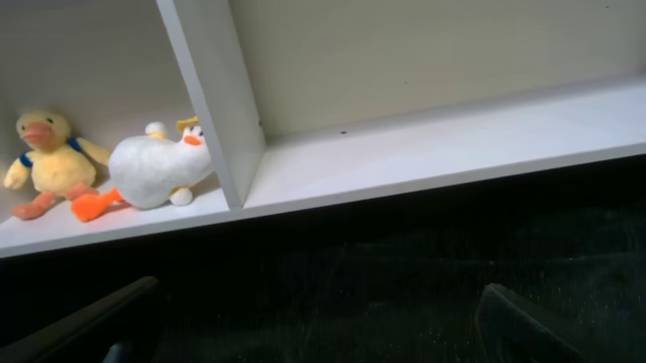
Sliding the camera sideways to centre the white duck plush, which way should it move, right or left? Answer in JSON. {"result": "left"}
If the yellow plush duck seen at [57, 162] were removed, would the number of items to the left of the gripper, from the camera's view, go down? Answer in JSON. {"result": "yes"}
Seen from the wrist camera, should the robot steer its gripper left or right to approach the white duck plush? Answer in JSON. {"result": "left"}
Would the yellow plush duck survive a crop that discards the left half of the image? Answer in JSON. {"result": "no"}
